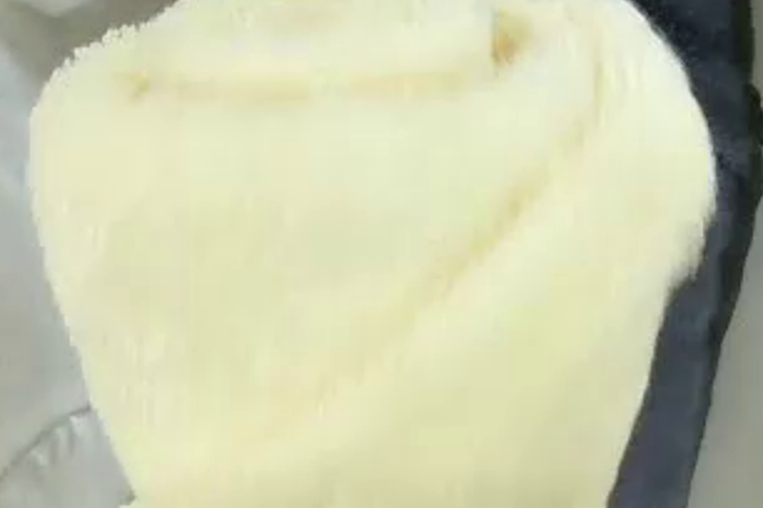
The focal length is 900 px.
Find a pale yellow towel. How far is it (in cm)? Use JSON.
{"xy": [375, 205], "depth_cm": 8.4}
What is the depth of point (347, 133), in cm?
8.4
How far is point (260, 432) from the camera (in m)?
0.09
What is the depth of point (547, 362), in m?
0.09
